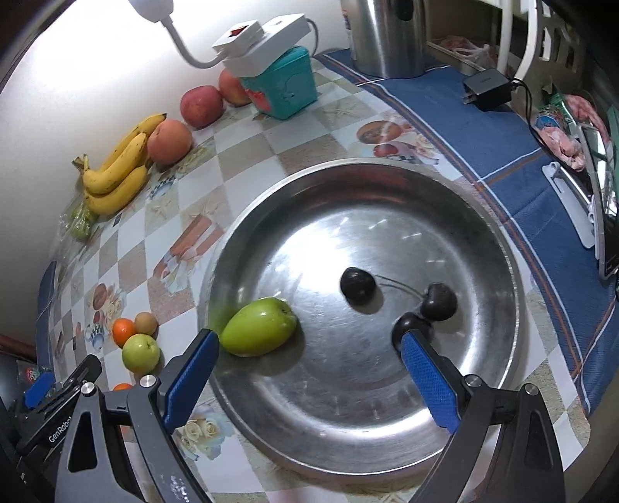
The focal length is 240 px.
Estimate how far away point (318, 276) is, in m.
0.188
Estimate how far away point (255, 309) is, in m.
0.156
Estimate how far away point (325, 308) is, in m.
0.178
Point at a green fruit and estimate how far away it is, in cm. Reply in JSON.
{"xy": [260, 327], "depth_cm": 15.1}
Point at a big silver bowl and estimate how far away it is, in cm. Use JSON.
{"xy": [484, 240], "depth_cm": 13.9}
